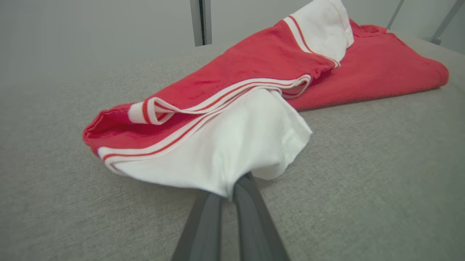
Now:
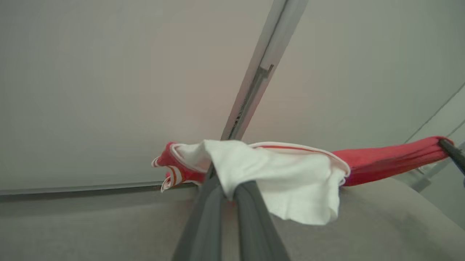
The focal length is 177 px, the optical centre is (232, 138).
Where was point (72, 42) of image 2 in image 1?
out of view
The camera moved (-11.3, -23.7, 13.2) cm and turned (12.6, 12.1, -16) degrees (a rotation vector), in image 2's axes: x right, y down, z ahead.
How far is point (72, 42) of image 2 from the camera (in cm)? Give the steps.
In image 1: out of view, so can't triangulate
Estimated depth ≈ 26.3 cm
